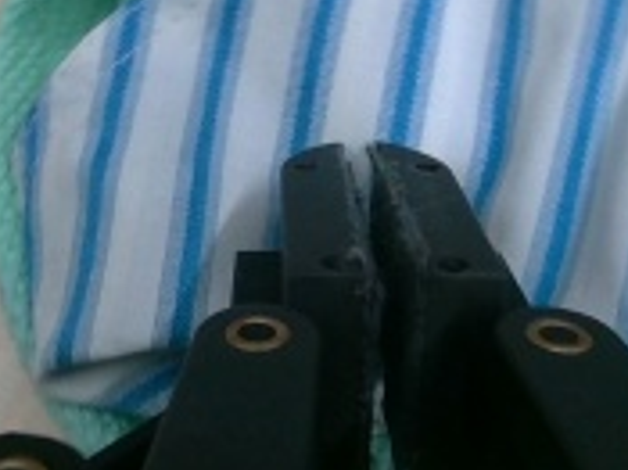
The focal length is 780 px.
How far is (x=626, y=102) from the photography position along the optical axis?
0.091 m

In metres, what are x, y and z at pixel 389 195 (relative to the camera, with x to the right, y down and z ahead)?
(0.008, -0.004, 0.087)

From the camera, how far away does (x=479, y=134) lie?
0.095 m

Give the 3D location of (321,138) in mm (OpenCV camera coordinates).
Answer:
(1, -12, 96)

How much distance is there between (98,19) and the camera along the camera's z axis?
0.122 m

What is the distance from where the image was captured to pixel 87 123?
99 millimetres

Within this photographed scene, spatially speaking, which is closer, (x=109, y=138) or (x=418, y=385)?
(x=418, y=385)

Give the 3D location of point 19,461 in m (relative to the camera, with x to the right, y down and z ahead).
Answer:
(-0.022, 0.017, 0.060)

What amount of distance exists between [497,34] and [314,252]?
0.130 ft

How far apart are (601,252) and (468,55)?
0.028 m

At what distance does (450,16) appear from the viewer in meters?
0.095

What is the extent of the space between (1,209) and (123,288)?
40 mm

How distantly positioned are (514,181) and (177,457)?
0.177ft

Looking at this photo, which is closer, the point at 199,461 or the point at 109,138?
the point at 199,461

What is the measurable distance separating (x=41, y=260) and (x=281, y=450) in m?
0.055

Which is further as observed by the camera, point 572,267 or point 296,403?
point 572,267

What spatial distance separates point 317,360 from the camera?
6.7 centimetres

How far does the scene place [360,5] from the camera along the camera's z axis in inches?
3.75

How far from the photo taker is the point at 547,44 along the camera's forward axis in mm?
94

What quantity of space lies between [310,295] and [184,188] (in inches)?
1.12

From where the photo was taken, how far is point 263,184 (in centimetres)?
9.5
